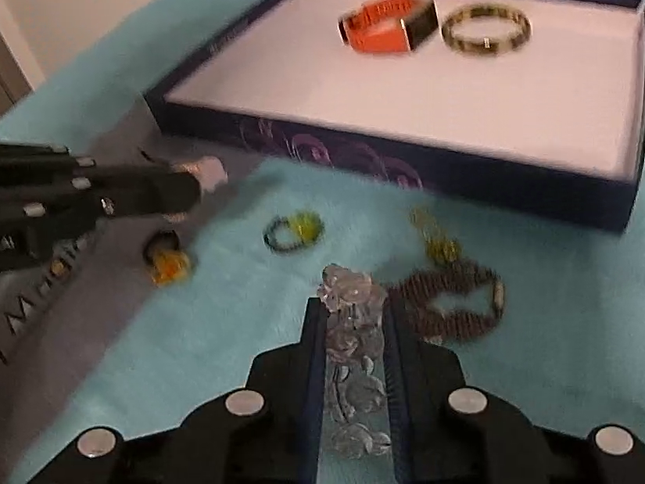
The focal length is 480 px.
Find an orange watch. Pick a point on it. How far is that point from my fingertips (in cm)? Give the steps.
Where the fingertips would meet: at (354, 325), depth ≈ 12.9 cm
Orange watch: at (406, 21), depth ≈ 29.8 cm
Ahead = object depth - fingertip depth = 29.8 - 12.9 = 16.9 cm
Right of the fingertips ≈ 3.6 cm
Down from the fingertips ≈ -14.9 cm
Straight-line distance = √(ahead² + right² + down²) = √(16.9² + 3.6² + (-14.9)²) = 22.8 cm
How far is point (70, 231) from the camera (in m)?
0.149
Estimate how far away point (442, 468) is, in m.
0.067
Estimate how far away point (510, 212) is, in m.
0.202
